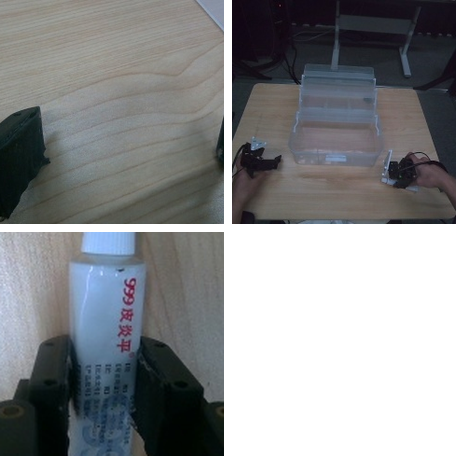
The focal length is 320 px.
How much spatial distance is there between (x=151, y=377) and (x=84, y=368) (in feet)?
0.057

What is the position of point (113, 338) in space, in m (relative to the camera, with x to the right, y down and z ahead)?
(0.000, -0.001, 0.081)

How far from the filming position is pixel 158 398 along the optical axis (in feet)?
0.253

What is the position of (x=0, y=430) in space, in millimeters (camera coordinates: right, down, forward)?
(-23, 18, 61)

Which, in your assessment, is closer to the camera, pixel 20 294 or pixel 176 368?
pixel 176 368

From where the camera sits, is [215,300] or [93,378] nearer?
[93,378]

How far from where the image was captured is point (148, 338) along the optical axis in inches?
4.33

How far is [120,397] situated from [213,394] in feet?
0.157

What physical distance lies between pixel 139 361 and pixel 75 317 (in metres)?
0.021

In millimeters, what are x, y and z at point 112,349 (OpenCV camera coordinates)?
(0, 2, 82)

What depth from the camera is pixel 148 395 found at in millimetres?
82

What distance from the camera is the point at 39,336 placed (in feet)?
0.351

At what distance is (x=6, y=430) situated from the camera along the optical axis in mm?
61

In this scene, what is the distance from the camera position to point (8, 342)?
106 mm

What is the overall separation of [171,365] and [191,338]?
0.035 meters

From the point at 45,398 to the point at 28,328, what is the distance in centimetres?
4.2

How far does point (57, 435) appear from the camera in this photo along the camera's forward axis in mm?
74

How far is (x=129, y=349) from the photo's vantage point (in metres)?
0.083

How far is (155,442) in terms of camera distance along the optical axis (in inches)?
3.08

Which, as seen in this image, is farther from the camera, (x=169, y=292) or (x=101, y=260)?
(x=169, y=292)

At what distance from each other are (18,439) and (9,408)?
0.42 inches
